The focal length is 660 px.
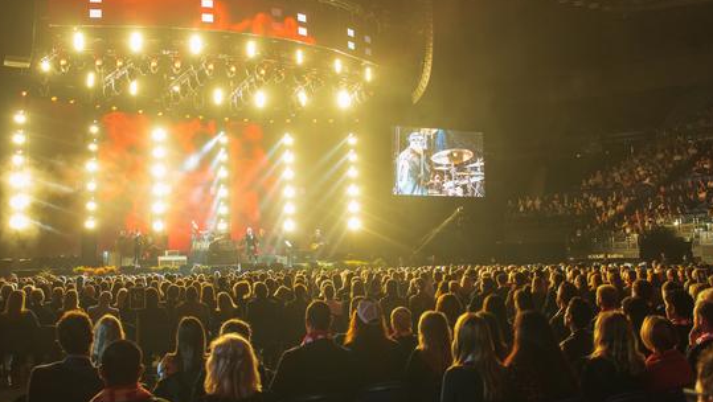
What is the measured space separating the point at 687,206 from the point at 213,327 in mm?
23814

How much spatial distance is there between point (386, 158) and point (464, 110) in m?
5.58

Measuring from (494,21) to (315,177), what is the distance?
11410mm

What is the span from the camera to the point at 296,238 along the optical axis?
1181 inches

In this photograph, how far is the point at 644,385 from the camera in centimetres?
452

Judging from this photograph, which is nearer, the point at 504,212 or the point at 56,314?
the point at 56,314

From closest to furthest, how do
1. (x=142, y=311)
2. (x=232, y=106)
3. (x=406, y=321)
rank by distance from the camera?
(x=406, y=321)
(x=142, y=311)
(x=232, y=106)

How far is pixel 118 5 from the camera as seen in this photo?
69.7 feet

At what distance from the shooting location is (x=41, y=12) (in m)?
20.6

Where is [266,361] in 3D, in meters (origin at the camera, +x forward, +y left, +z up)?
(9.90, 1.35, -2.41)

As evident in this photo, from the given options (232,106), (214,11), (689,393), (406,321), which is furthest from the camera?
(232,106)

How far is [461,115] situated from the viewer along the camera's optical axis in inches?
1299

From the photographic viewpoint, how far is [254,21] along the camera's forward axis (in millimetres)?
22627

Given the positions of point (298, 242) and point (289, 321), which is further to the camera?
point (298, 242)

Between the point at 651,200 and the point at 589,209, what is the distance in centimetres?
264

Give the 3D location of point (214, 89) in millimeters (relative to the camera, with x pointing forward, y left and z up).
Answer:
(25993, 5607, 4430)

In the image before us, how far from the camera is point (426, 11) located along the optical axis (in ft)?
88.6

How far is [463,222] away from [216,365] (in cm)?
2743

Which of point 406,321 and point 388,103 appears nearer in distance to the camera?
point 406,321

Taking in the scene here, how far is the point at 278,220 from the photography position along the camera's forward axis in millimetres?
30664

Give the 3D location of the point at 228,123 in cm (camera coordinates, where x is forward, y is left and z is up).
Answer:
(2968, 580, 350)

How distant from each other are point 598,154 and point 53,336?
2997 cm

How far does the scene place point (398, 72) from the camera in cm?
2865
